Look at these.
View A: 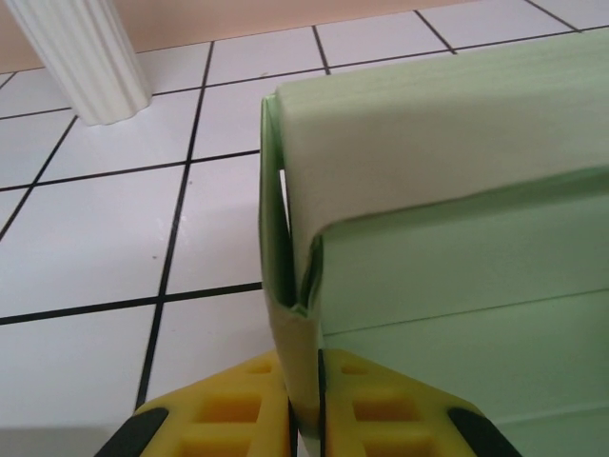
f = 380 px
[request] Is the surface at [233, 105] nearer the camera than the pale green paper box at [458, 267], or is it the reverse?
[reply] the pale green paper box at [458, 267]
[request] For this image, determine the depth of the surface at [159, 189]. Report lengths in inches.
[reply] approximately 8.5 inches
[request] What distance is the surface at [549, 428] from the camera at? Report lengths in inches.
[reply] approximately 4.5 inches
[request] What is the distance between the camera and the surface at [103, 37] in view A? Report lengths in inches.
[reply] approximately 9.6 inches
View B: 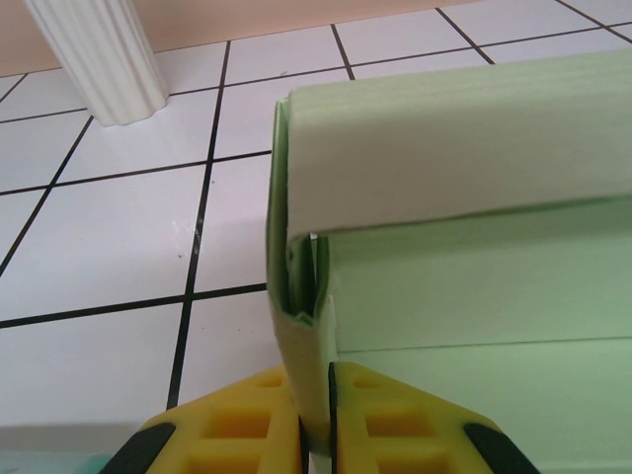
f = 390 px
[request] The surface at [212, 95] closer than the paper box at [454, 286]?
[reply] no
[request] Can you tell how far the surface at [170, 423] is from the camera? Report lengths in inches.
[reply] approximately 2.5 inches
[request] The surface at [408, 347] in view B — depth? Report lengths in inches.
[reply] approximately 5.3 inches
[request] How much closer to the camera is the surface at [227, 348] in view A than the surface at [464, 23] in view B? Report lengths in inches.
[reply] 7.5 inches
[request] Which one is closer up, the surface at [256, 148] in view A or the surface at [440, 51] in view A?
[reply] the surface at [256, 148] in view A
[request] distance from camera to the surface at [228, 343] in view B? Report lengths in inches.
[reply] approximately 5.9 inches
